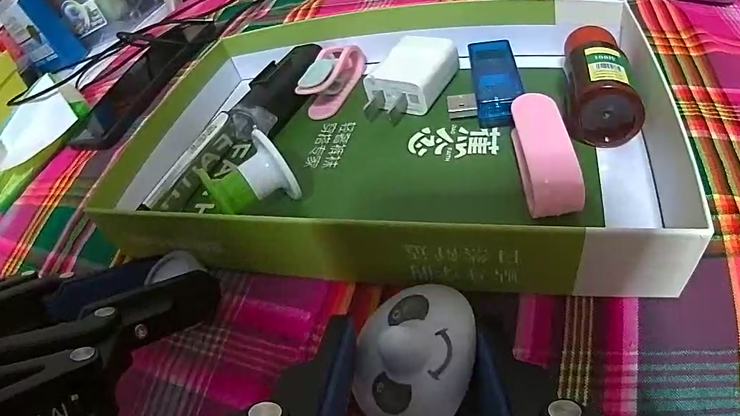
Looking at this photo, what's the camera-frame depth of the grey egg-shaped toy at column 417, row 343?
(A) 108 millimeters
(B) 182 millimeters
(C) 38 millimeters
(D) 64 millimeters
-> (A)
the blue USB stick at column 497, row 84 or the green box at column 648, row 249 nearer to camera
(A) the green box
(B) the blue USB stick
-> (A)
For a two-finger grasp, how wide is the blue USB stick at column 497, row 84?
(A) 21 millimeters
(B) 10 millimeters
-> (A)
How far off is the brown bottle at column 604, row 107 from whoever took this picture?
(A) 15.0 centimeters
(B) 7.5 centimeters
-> (A)
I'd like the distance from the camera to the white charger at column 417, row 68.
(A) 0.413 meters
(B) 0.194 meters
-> (B)
